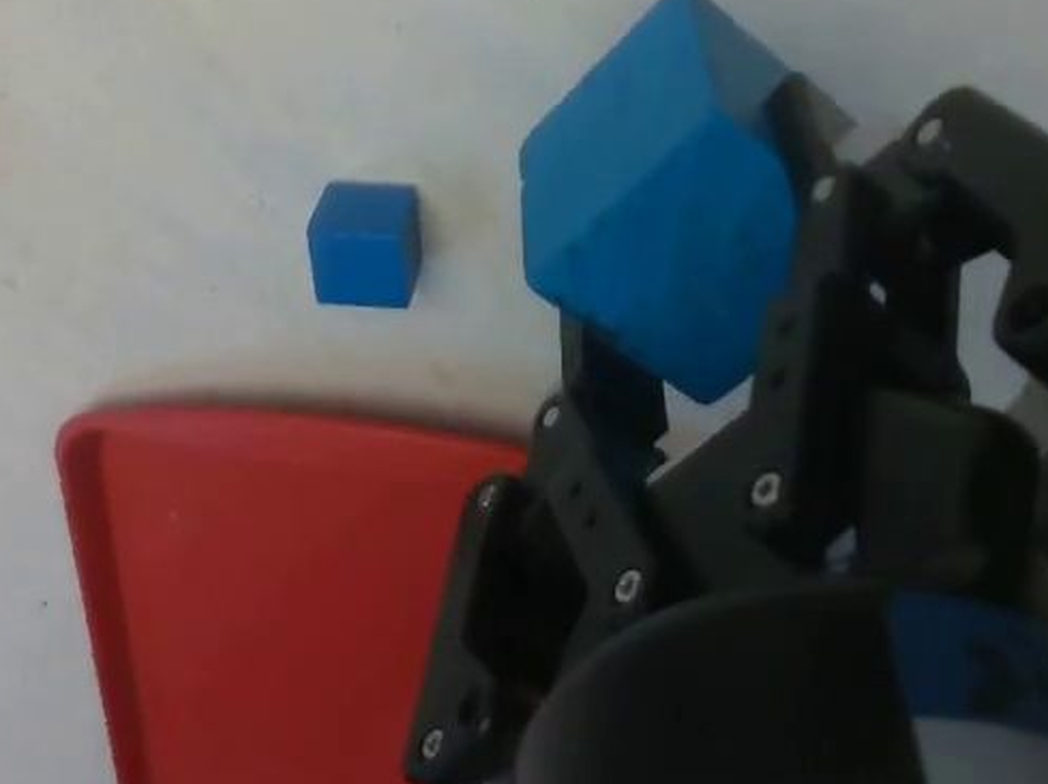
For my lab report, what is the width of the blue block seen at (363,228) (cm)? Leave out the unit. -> 3.5
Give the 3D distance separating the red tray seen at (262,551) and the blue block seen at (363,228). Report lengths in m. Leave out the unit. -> 0.182
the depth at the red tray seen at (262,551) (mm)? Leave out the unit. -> 521
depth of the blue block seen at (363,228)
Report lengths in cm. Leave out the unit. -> 38.8
